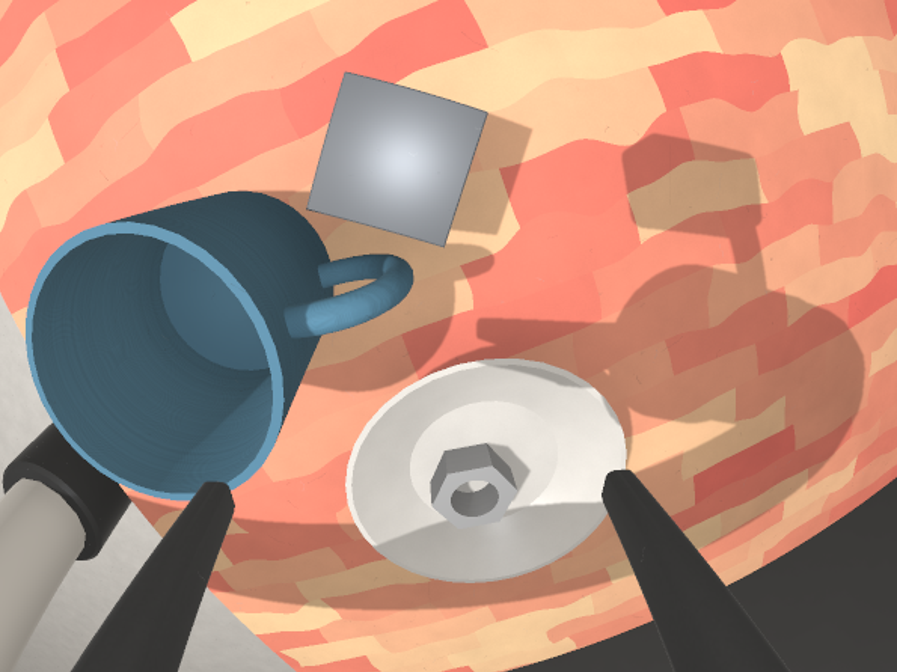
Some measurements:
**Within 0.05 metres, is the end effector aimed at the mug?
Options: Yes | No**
No

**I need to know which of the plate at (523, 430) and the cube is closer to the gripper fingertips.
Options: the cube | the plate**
the cube

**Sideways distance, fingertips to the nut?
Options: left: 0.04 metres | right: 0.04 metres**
right: 0.04 metres

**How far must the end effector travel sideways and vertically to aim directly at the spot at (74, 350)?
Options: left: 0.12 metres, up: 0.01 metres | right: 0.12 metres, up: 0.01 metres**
left: 0.12 metres, up: 0.01 metres

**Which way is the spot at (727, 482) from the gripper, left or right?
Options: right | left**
right

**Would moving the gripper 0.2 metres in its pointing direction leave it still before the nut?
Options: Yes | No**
No

